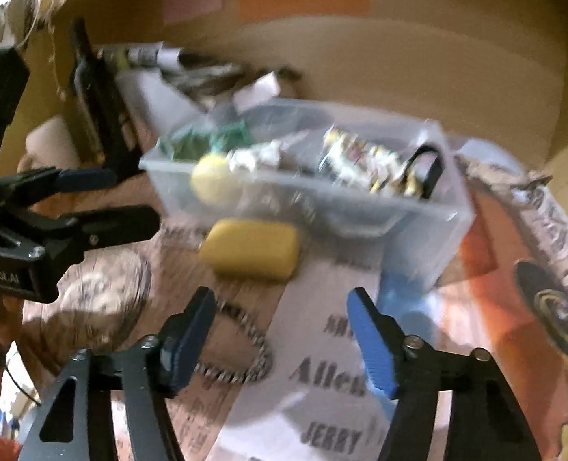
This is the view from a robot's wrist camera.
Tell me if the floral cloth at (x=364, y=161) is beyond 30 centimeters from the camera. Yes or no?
No.
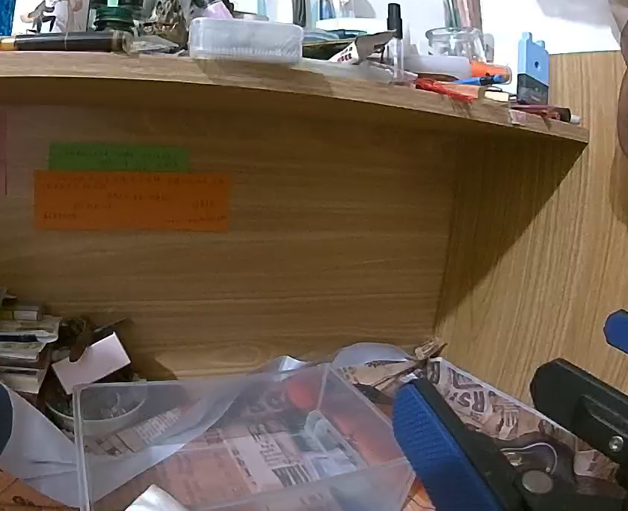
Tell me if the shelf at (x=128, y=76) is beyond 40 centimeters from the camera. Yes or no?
No.
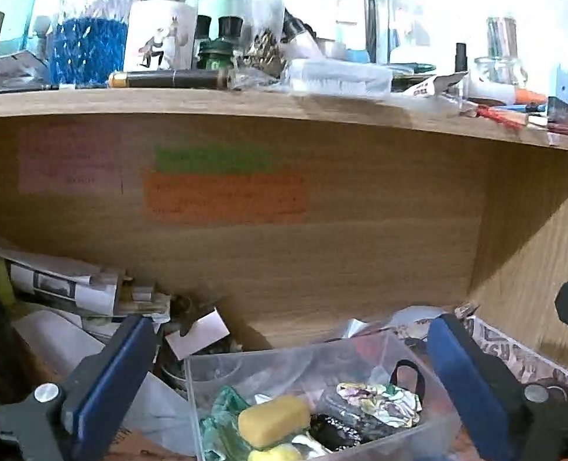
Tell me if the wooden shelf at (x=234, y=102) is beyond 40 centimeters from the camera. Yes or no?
No.
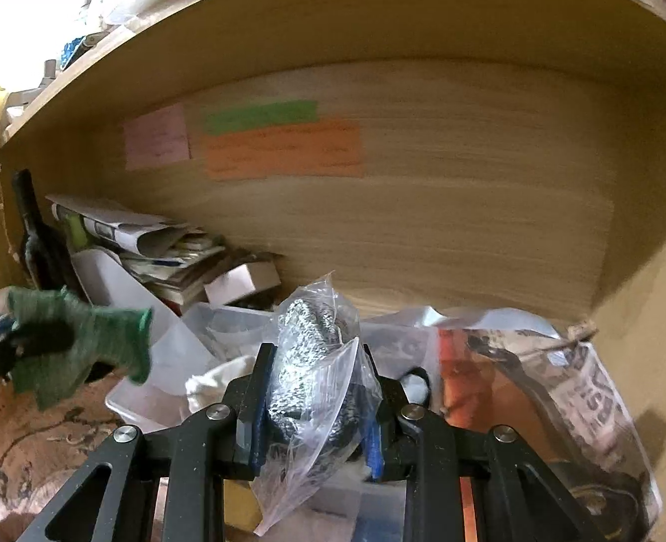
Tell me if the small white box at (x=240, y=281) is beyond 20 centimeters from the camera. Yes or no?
Yes.
